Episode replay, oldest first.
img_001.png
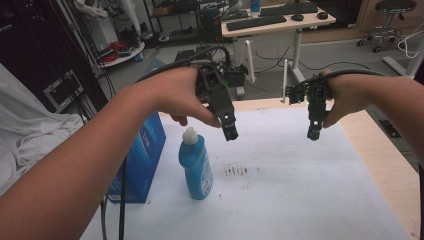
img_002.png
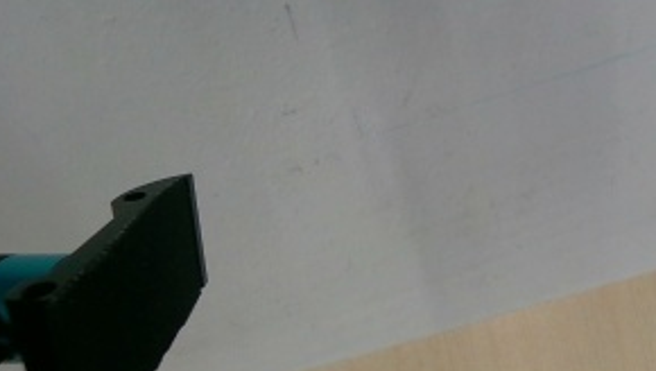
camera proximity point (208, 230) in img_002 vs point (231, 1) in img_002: Point (231, 1) in img_002.
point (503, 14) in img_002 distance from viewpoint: 20.1 centimeters.
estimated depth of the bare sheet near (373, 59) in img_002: 21.0 centimeters.
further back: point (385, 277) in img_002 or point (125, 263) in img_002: Point (385, 277) in img_002.
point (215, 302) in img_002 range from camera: 26.1 centimeters.
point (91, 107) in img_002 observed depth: 22.1 centimeters.
